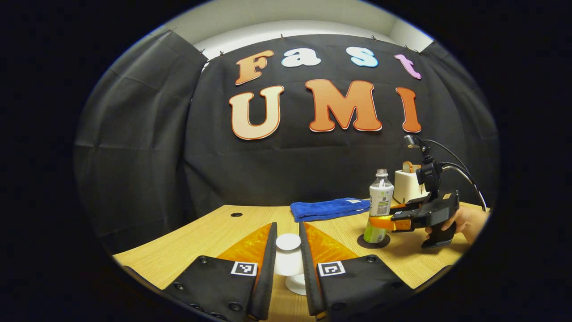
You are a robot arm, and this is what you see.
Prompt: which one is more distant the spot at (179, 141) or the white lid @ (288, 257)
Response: The spot at (179, 141).

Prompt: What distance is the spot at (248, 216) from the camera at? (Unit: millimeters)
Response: Roughly 625 millimeters.

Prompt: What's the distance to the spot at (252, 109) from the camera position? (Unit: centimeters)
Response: Roughly 75.3 centimeters.

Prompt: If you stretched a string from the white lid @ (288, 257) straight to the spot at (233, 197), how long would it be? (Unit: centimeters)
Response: Roughly 78.7 centimeters.

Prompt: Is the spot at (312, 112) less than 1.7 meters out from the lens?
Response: Yes.

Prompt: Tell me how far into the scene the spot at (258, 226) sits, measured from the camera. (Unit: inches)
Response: Roughly 20.3 inches.

